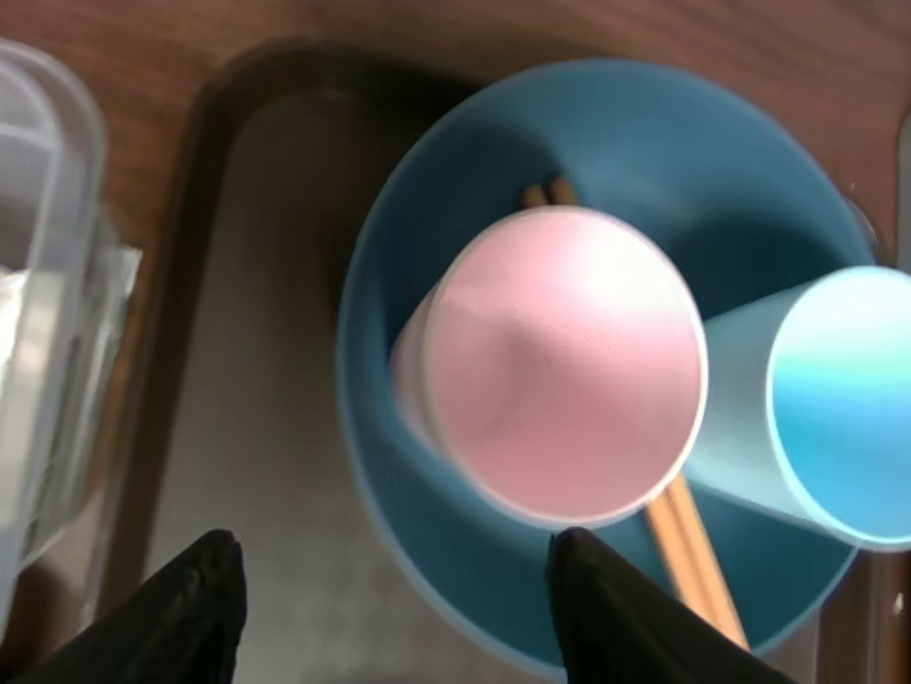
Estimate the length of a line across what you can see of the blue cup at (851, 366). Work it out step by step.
Real span ≈ 7.4 cm
Endpoints: (827, 534), (866, 267)
Apparent span = √((866 - 827)² + (534 - 267)²) = 270 px
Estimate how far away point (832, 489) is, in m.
0.192
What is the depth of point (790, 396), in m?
0.223
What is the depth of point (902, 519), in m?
0.173
